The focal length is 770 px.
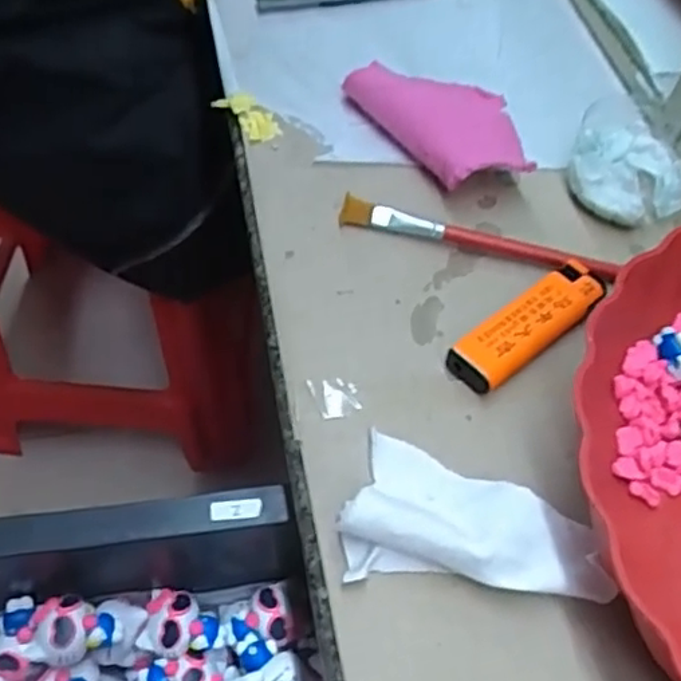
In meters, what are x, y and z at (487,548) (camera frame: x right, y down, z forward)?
(0.049, 0.069, 0.259)

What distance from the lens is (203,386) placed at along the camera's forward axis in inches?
37.32

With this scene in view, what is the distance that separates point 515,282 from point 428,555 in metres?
0.14

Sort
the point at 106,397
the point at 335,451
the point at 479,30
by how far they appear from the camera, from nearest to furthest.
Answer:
the point at 335,451 → the point at 479,30 → the point at 106,397

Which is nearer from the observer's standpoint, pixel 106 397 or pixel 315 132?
pixel 315 132

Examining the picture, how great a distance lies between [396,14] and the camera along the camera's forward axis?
0.47m

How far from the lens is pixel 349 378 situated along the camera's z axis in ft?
1.03

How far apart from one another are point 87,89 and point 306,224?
0.32m

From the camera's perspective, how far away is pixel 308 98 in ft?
1.37

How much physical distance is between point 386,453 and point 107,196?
44.4 centimetres

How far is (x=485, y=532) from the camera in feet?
0.87

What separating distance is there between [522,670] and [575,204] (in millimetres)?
225

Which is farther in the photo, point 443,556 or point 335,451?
point 335,451

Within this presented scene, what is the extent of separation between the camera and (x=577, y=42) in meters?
0.45

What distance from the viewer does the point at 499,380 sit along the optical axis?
309 mm

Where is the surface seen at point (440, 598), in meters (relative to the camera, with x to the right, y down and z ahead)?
(0.034, 0.088, 0.265)

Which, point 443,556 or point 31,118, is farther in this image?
point 31,118

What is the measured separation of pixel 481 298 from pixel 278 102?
0.523ft

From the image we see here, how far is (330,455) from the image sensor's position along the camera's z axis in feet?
0.95

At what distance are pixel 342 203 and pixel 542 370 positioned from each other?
0.12m

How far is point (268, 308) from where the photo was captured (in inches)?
13.21

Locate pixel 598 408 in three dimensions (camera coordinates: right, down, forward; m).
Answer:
(0.099, 0.026, 0.298)

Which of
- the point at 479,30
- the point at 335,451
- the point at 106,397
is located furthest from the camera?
the point at 106,397
